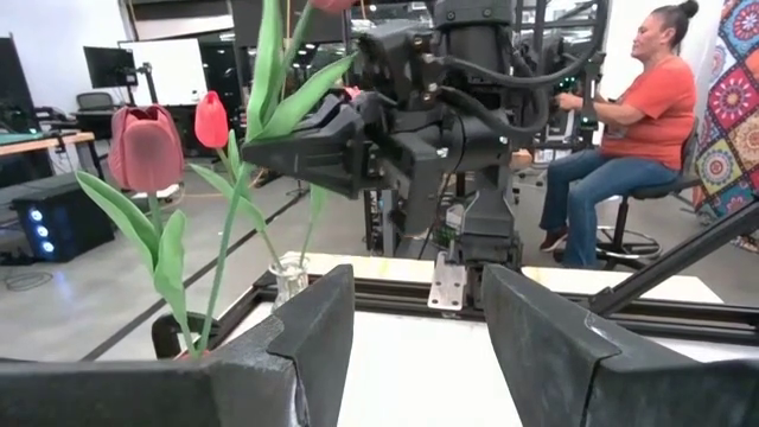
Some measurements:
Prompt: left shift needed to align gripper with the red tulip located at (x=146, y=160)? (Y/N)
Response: Y

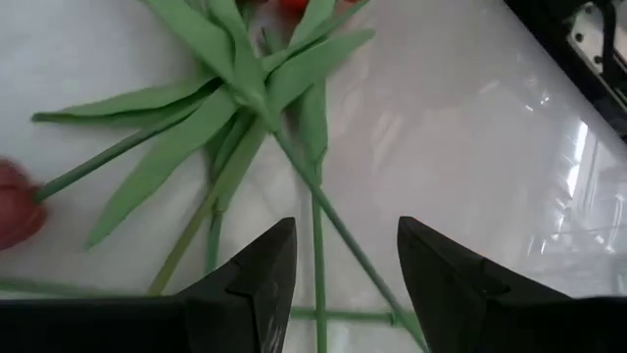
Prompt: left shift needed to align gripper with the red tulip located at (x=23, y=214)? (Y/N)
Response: Y

